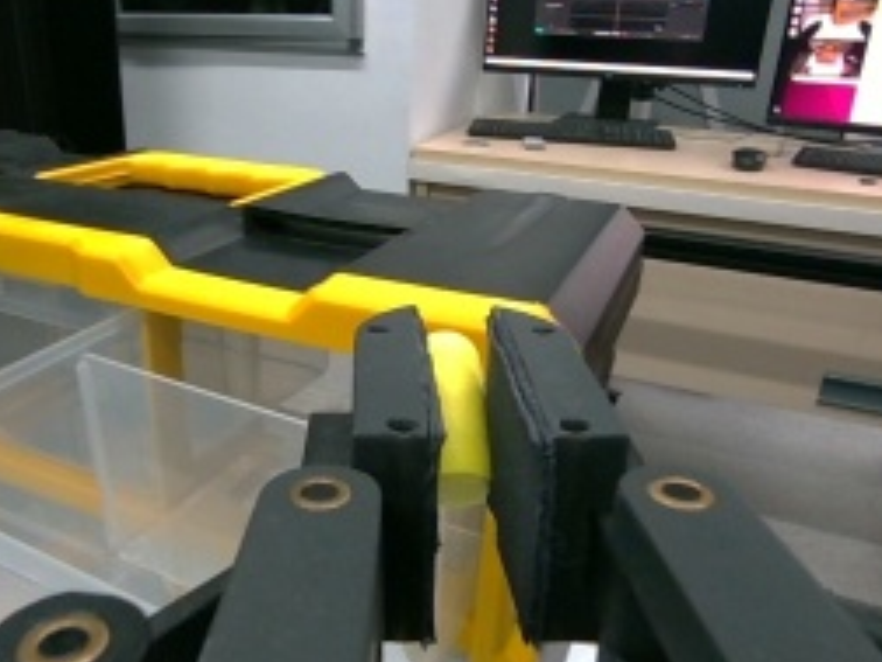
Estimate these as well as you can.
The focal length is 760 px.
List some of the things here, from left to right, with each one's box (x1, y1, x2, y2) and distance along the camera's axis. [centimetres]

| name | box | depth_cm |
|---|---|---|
| black keyboard | [466, 116, 676, 151] | 164.5 |
| black computer mouse | [732, 147, 766, 172] | 135.4 |

